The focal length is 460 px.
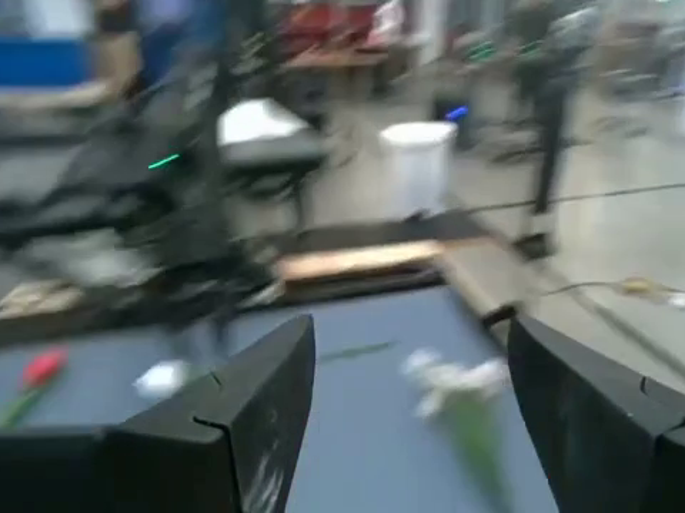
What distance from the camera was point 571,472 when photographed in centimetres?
7.6

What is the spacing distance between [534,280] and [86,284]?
7.295 feet

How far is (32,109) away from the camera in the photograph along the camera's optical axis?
6.333ft

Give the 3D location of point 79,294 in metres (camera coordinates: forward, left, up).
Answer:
(0.742, 0.409, -0.059)

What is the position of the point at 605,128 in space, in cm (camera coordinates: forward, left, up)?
(476.0, -283.5, 137.4)

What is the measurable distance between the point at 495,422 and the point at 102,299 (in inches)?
22.59

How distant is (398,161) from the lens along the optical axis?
10.006 feet

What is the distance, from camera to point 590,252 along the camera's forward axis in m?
2.632

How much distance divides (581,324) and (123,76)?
8.109 ft

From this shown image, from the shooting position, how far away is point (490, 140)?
4601 mm

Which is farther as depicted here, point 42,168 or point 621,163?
point 621,163

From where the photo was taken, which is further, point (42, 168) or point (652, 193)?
point (652, 193)

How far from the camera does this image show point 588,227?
9.696 ft

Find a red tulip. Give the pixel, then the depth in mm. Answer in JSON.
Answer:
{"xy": [40, 369], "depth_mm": 592}

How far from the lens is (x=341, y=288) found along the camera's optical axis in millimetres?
771

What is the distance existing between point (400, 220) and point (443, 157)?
51.5 centimetres

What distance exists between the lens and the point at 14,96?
1907 mm

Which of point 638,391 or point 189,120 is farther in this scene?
point 189,120
